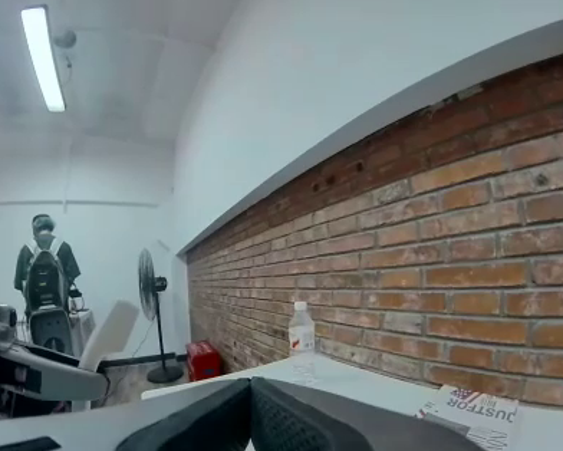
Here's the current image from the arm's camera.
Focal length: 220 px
(1) is pixel 122,160 behind pixel 217,323 depth-wise
(yes/no)
Solution: yes
(2) Quick one: depth of pixel 92,98?
Solution: 1.99 m
(3) Please tell me the depth of pixel 141,290 as seen from the camera.
Solution: 1.92 m
